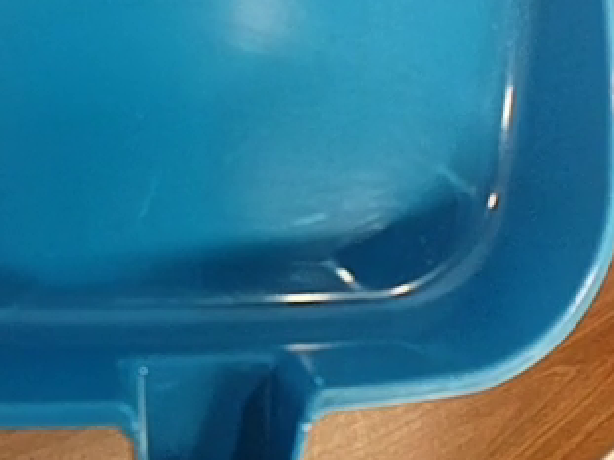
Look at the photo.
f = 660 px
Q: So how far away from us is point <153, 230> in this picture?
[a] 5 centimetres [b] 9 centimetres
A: [b]
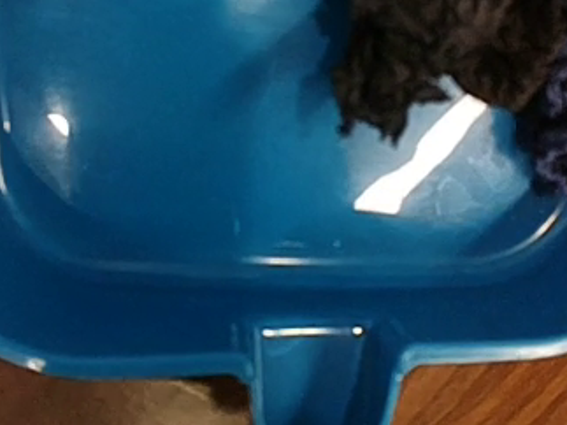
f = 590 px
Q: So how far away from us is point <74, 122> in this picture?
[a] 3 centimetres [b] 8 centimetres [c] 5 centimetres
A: [b]
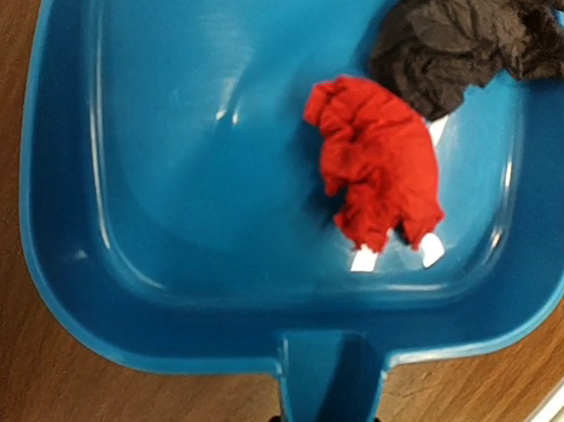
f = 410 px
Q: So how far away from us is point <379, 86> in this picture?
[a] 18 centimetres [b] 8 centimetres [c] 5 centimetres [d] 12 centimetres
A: [b]
